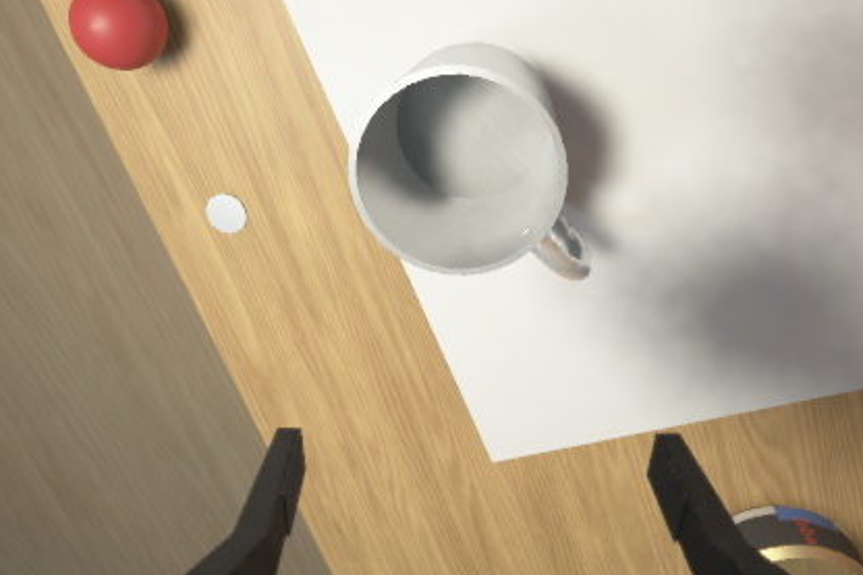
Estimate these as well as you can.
### Along the gripper's pointing direction, how far is the fingertip plane from the ball at x=117, y=23? Answer in a sentence.
Looking down the gripper's axis, the fingertips are behind the ball at x=117, y=23 by 18.7 cm.

### How far should you strafe to line up with the ball at x=117, y=23? Answer in a sentence.
The side offset from the fingertips to the ball at x=117, y=23 works out to 15.1 cm to the left.

### The distance from the gripper fingertips to the coin at x=227, y=212 is what? Answer in a sentence.
From the fingertips, the distance to the coin at x=227, y=212 comes to 25.3 cm.

### How far do I need to slide sideways to line up with the can at x=814, y=557? Answer in a sentence.
The side-to-side move that centers the gripper on the can at x=814, y=557 is 20.0 cm to the right.

### How much space is there between your fingertips and the mug at x=465, y=167? Reply in plain English.
Straight-line range from the fingertips to the mug at x=465, y=167: 19.7 cm.

### Looking at the image, is the surface at x=575, y=154 situated on the gripper's left or right? Answer in a sentence.
To center on the surface at x=575, y=154, the arm must translate right.

### Which direction along the image's vertical axis must the gripper shift to point at the ball at x=117, y=23? Answer in a sentence.
In the camera picture, the vertical way to aim at the ball at x=117, y=23 is up.

